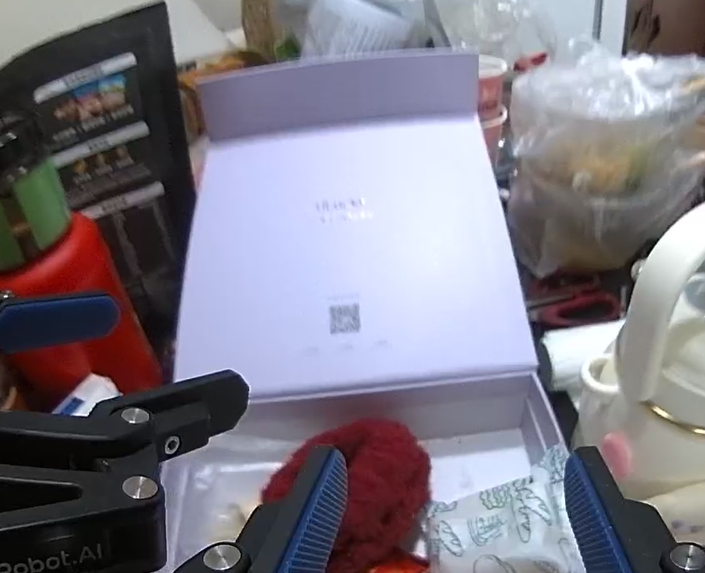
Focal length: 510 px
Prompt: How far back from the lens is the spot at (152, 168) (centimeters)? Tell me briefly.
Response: Looks like 36.5 cm.

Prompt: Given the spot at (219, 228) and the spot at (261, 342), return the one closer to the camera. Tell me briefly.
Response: The spot at (261, 342) is nearer.

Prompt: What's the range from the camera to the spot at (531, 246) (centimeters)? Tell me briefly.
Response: It's roughly 43.2 cm from the lens.

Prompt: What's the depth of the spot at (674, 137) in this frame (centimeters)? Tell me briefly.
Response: The spot at (674, 137) sits about 34.3 cm away.

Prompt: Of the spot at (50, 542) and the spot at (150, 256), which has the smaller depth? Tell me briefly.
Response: I'd say the spot at (50, 542).

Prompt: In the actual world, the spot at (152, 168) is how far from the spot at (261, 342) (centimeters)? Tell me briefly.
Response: That's roughly 16.7 cm.

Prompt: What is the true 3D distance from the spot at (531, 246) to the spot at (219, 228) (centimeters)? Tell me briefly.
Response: That's roughly 26.2 cm.

